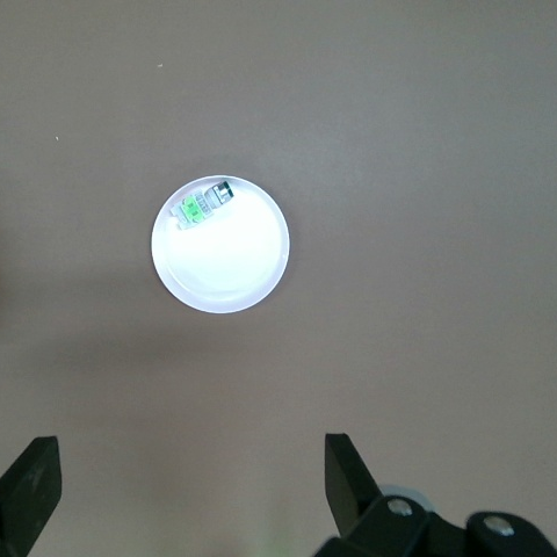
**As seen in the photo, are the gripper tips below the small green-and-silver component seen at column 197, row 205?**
Yes.

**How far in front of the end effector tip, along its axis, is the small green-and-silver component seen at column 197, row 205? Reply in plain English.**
Looking down the gripper's axis, the fingertips are behind the small green-and-silver component seen at column 197, row 205 by 0.433 m.

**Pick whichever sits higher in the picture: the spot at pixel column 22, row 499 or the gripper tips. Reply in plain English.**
The gripper tips are higher in the picture.

